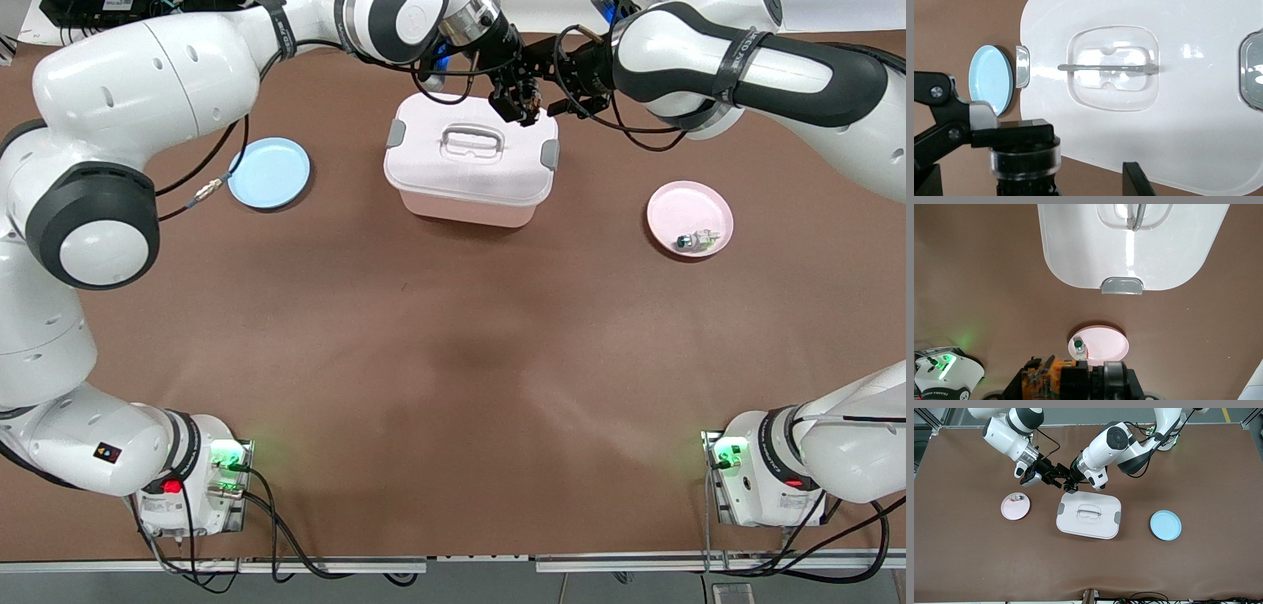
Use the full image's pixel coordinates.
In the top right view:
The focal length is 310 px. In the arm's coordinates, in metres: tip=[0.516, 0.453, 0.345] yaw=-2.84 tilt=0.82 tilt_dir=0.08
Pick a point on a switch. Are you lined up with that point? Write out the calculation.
Switch: at (1028, 190)
Going straight down, the gripper lands at: (1032, 168)
Error right in the image ~ 0.005 m
Error up in the image ~ -0.009 m
Image right, in the arm's axes = (cos(yaw), sin(yaw)) = (cos(-2.84), sin(-2.84)) = (-0.955, -0.297)
Image up, in the arm's axes = (-sin(yaw), cos(yaw)) = (0.297, -0.955)
Move = error right * image right + error up * image up = 0.005 * (-0.955, -0.297) + (-0.009) * (0.297, -0.955) = (-0.007, 0.007) m
Goal = tip + move = (0.516, 0.453) + (-0.007, 0.007) = (0.509, 0.460) m
Length of the move = sqrt((-0.007)**2 + 0.007**2) = 0.010 m
Lined up (within 0.02 m)? 0.010 < 0.02, so yes
